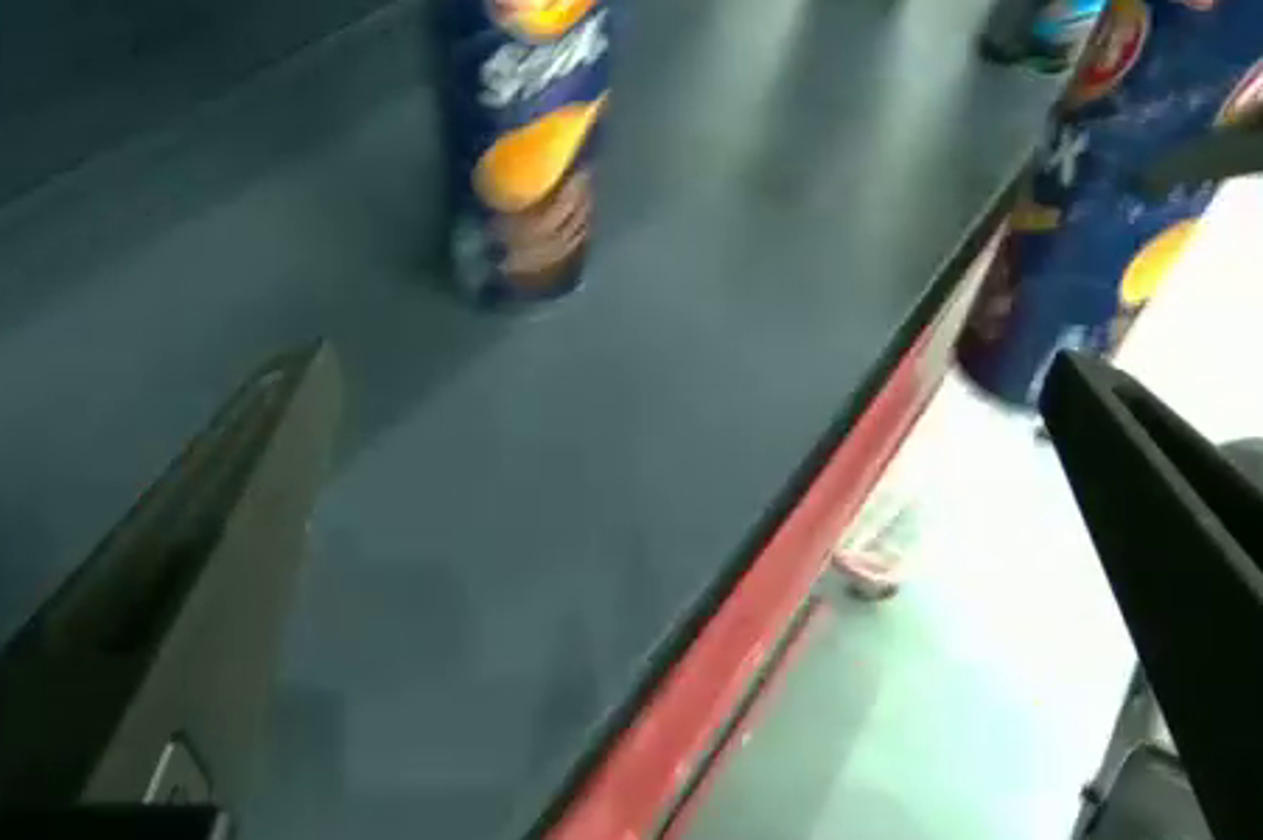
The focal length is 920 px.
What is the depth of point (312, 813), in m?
0.276
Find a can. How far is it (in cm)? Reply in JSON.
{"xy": [527, 15], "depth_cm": 29.6}
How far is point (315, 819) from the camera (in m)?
0.275
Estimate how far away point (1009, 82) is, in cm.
57.5
